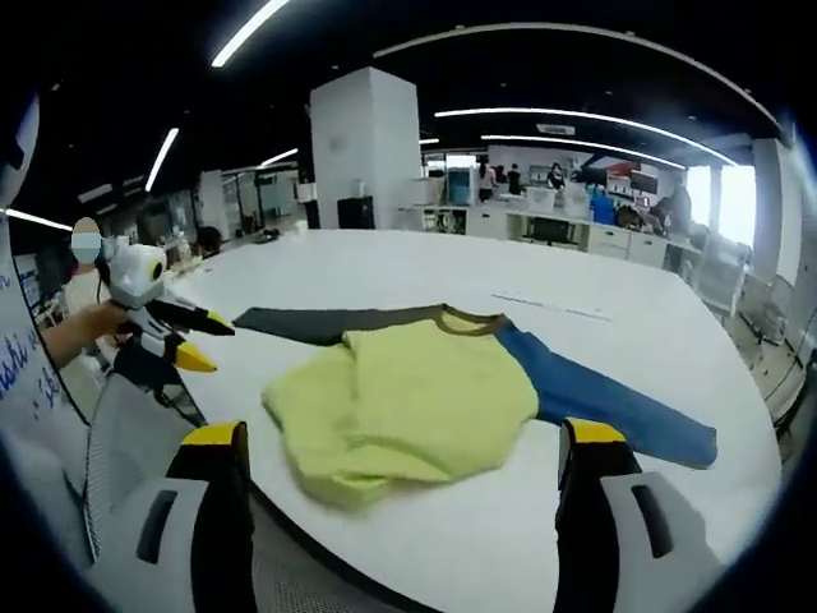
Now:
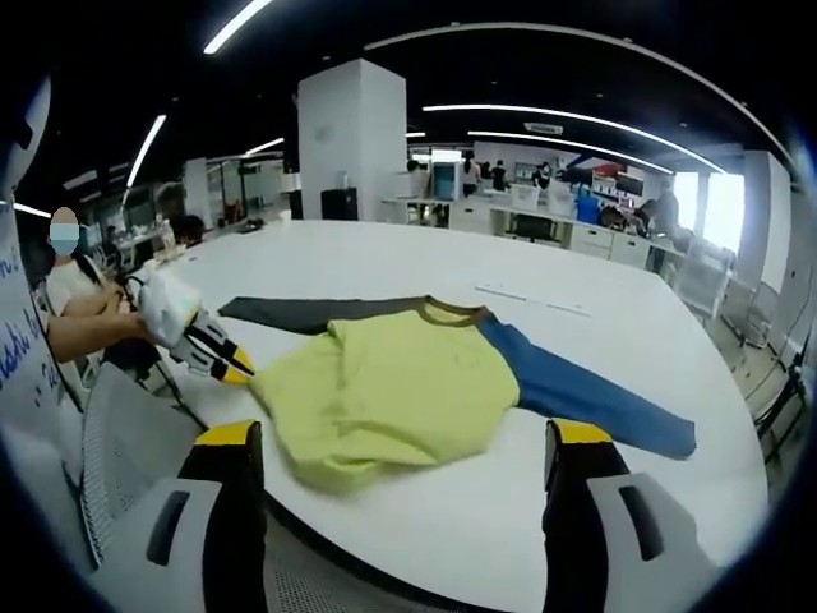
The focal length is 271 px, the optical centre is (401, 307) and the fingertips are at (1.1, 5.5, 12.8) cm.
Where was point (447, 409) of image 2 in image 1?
[462, 423]
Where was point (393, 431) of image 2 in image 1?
[405, 445]
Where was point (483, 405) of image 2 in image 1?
[499, 417]
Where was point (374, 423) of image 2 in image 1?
[385, 437]
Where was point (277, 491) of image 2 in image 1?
[283, 502]
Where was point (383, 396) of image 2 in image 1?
[396, 409]
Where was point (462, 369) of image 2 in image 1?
[479, 379]
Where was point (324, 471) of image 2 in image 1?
[333, 487]
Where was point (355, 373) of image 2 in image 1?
[368, 385]
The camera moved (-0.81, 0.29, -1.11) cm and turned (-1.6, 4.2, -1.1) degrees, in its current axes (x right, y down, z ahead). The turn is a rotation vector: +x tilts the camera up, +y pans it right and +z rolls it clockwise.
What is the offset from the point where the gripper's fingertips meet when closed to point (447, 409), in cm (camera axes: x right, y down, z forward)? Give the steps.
In image 1: (462, 423)
Lens distortion: small
With the camera's turn undone = (462, 423) rotated by (1.6, -4.2, 1.1) degrees = (439, 414)
Disparity in x = 439 - 447 = -8 px, too small to triangulate
Depth by eye ≈ 28.6 cm
Right of the camera ≈ 5.1 cm
Down from the camera ≈ 11.5 cm
Offset = (right, down, depth) - fingertips = (5.1, 11.5, 28.6) - (1.1, 5.5, 12.8) = (4.0, 6.0, 15.8) cm
If I closed now, would that point be between the fingertips? no
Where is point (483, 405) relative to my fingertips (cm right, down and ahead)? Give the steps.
In image 1: (499, 417)
Lens distortion: too large to triangulate
Depth by eye ≈ 29.2 cm
Right of the camera ≈ 9.5 cm
Down from the camera ≈ 11.5 cm
Offset = (right, down, depth) - fingertips = (9.5, 11.5, 29.2) - (1.1, 5.5, 12.8) = (8.4, 6.0, 16.4) cm
If I closed now, would that point be between the fingertips? no
